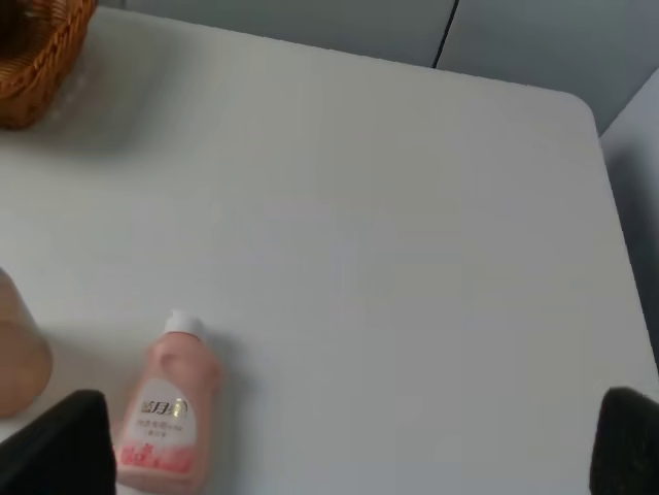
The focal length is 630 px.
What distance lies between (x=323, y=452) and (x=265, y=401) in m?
0.052

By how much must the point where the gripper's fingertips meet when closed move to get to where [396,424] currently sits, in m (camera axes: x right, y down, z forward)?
(0.043, 0.093, 0.320)

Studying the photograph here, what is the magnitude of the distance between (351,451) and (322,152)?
27.4cm

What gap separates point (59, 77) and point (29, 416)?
29.0 cm

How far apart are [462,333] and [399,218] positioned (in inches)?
4.65

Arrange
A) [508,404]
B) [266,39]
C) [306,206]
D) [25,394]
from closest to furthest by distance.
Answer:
[25,394] → [508,404] → [306,206] → [266,39]

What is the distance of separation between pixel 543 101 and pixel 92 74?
1.503 ft

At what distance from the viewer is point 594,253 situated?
0.568 metres

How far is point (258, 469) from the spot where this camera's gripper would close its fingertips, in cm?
31.1

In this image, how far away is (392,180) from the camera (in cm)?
57.4

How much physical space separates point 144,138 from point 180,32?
15.0 centimetres

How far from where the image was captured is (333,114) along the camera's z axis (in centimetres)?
61.0

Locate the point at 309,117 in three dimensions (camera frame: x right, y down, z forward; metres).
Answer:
(-0.022, -0.126, 0.602)

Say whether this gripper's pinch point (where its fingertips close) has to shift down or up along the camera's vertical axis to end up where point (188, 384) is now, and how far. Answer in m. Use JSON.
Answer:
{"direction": "down", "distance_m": 0.055}

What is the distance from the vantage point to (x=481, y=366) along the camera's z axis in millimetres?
479

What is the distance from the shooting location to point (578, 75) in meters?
0.770

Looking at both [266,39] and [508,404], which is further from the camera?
[266,39]

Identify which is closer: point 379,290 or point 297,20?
point 379,290

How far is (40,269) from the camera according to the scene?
46.2 centimetres

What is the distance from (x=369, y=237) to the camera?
53.2 cm

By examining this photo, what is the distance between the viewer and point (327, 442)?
1.392ft

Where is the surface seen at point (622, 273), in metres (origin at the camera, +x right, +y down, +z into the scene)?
(0.256, 0.022, 0.559)

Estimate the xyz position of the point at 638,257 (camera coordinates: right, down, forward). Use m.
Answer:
(0.333, 0.009, 0.688)

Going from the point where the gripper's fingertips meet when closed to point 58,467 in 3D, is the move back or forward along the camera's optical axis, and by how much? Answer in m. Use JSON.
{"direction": "back", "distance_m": 0.029}

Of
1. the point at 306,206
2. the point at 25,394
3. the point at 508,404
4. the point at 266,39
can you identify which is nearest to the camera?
the point at 25,394

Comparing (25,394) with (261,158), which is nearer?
(25,394)

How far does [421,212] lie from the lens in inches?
21.97
